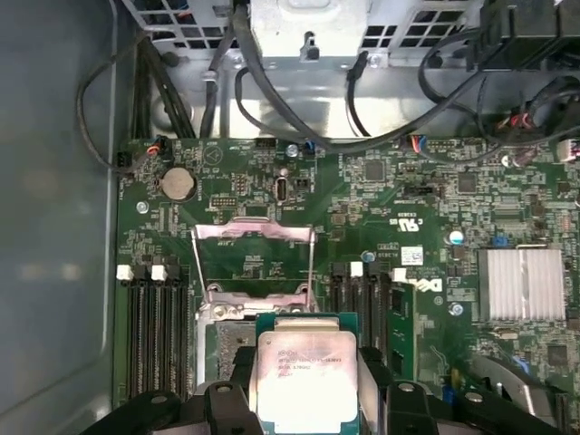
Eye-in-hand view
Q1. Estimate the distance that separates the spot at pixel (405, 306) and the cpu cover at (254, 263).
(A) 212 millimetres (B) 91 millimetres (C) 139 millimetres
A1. B

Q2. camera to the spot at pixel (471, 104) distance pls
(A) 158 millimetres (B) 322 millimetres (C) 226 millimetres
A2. C

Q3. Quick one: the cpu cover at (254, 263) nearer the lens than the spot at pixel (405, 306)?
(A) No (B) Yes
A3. A

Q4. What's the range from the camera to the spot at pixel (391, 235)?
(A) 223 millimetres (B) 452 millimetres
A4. A

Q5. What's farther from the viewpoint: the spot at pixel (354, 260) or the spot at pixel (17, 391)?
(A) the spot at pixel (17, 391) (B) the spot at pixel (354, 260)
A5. B

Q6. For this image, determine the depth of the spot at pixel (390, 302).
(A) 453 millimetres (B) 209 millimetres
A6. B

